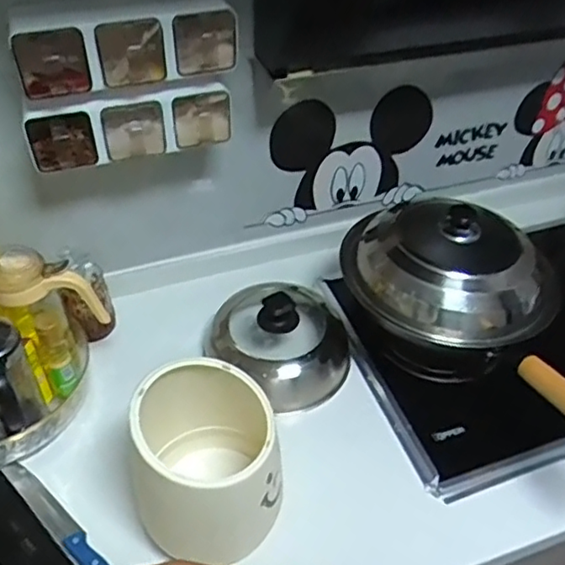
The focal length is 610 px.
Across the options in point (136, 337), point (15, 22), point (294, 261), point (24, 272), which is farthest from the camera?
point (294, 261)

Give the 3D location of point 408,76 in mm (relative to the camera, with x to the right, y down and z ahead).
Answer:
(224, -366, 1087)

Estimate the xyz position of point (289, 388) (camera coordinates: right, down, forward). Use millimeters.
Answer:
(10, 152, 880)

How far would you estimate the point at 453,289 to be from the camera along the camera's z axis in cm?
78.1

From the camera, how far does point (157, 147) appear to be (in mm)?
787

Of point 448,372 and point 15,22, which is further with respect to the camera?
point 448,372

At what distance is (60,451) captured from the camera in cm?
87.4

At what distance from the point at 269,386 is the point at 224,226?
322 mm

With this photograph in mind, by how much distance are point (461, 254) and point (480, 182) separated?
0.39 meters

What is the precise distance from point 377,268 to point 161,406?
0.34 meters

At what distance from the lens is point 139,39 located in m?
0.69

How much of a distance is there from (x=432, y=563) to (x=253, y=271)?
1.793 ft

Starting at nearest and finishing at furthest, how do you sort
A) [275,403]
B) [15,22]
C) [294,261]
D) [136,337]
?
[15,22]
[275,403]
[136,337]
[294,261]

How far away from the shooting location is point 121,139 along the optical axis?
76.5 centimetres

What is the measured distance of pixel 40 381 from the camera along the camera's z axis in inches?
33.08

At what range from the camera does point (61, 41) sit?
0.68 metres

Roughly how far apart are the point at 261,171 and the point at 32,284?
404mm

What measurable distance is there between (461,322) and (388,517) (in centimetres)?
26.4

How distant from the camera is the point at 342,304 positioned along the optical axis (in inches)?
39.87

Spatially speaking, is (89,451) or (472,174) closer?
(89,451)

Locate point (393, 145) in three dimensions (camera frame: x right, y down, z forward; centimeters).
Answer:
(18.4, -23.0, 102.1)

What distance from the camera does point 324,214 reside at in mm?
1076

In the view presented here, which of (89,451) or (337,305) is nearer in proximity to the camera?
(89,451)
